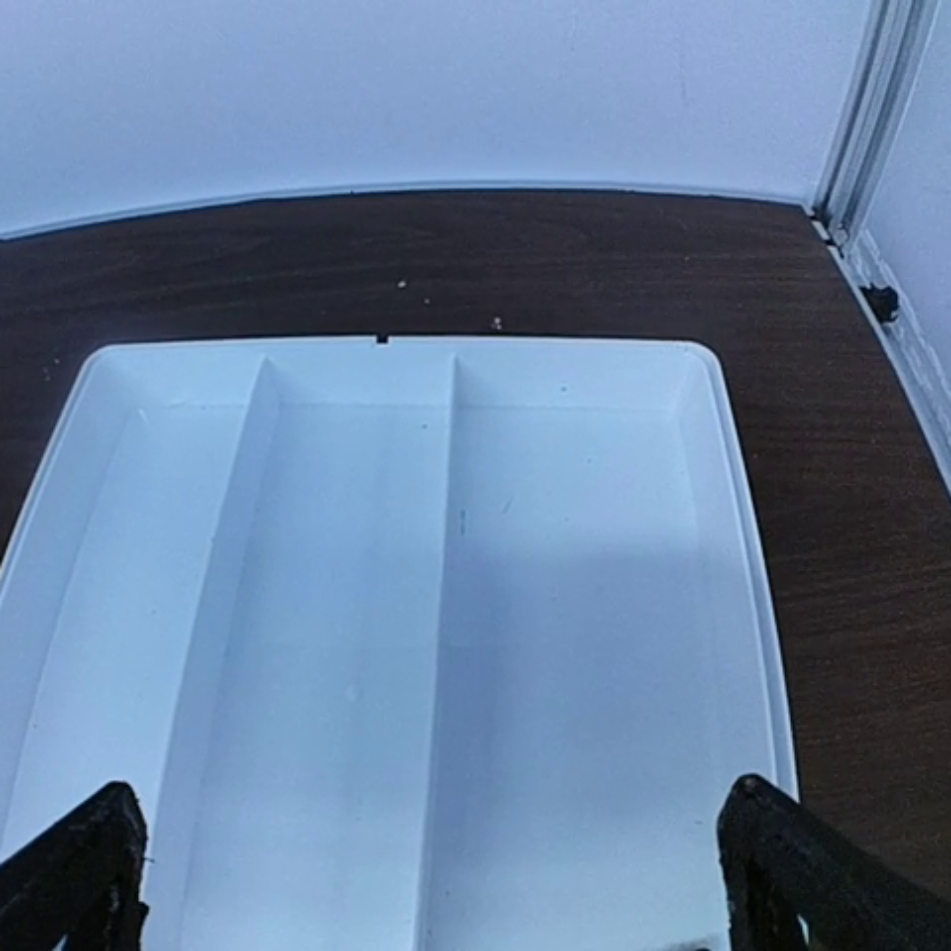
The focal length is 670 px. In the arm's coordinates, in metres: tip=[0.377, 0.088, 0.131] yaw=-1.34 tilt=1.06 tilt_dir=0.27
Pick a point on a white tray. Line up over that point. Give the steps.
White tray: at (403, 615)
Going straight down, the gripper lands at: (461, 869)
Offset right in the picture ~ -0.019 m
Offset up in the picture ~ 0.091 m
Picture right, in the arm's axes = (cos(yaw), sin(yaw)) = (cos(-1.34), sin(-1.34)) = (0.229, -0.973)
Picture up, in the arm's axes = (-sin(yaw), cos(yaw)) = (0.973, 0.229)
Move = offset right * picture right + offset up * picture up = -0.019 * (0.229, -0.973) + 0.091 * (0.973, 0.229) = (0.084, 0.039) m
New position = tip + move = (0.377, 0.088) + (0.084, 0.039) = (0.461, 0.127) m
Length of the move = sqrt(0.084**2 + 0.039**2) = 0.093 m
Lined up to begin with (within 0.02 m)? 0.093 >= 0.02, so no
